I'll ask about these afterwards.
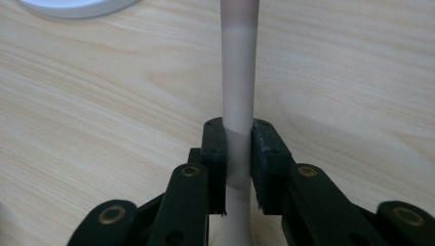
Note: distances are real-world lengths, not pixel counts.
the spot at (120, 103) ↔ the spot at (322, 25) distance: 143 millimeters
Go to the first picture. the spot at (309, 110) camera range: 134 millimeters
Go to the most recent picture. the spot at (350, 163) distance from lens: 127 millimeters
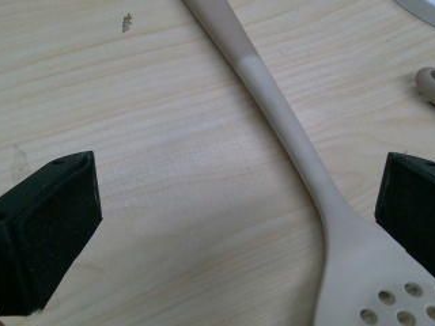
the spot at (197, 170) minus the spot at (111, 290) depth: 21 millimeters
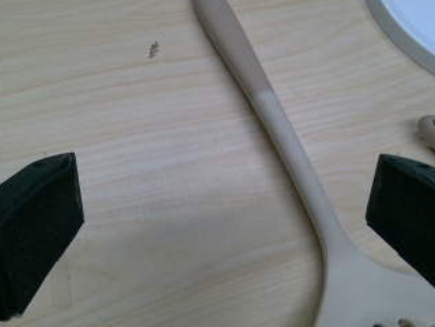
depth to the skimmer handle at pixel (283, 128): 172 millimeters
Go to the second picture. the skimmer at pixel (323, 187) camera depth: 145 millimeters
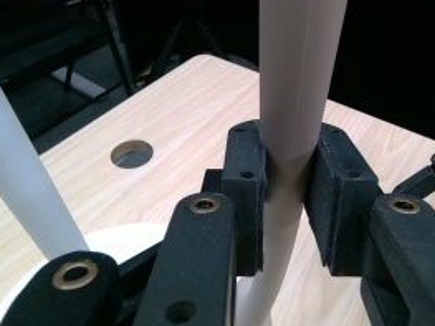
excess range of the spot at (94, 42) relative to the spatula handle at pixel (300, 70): 1065 millimeters
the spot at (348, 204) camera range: 79 millimeters
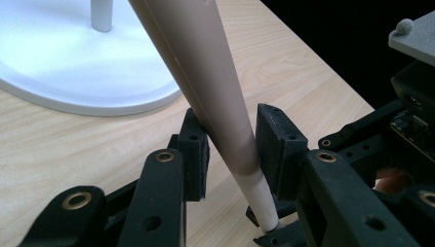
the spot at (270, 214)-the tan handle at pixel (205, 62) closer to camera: the tan handle at pixel (205, 62)
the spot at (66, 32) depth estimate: 203 millimeters
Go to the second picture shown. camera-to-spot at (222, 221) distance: 151 millimeters
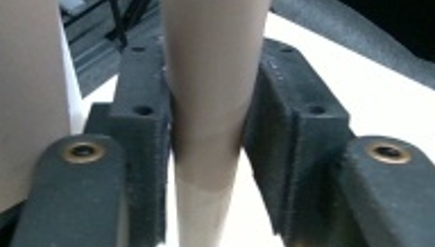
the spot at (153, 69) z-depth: 98 millimeters
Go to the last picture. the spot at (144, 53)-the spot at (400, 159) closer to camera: the spot at (400, 159)
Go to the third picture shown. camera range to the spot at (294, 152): 168 millimeters
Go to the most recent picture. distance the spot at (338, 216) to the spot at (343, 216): 2 millimeters
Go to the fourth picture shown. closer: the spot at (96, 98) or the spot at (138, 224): the spot at (138, 224)
